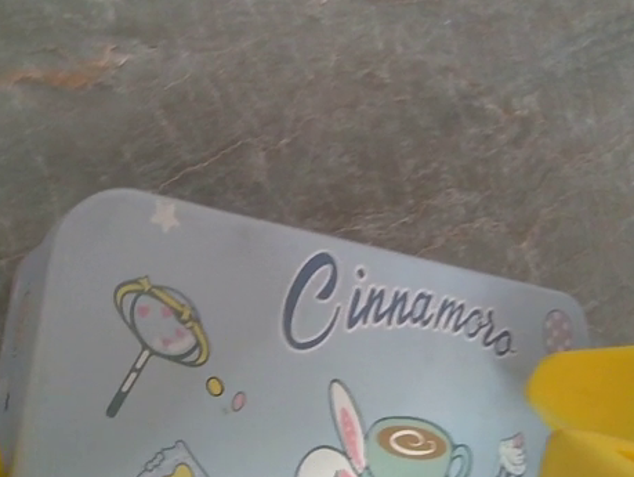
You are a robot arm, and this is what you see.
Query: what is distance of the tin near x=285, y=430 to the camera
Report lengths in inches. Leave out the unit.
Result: 4.5
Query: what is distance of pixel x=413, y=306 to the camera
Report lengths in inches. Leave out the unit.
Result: 5.7
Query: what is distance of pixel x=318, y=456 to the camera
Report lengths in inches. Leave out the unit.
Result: 4.7
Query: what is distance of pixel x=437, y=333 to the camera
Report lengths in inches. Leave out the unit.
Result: 5.9
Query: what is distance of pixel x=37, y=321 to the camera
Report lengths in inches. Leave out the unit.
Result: 3.5
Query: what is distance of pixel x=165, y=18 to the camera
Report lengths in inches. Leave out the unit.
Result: 7.6
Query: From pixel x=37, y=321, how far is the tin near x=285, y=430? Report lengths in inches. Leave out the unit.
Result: 2.2
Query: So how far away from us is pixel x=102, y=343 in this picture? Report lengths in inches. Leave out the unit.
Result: 3.7
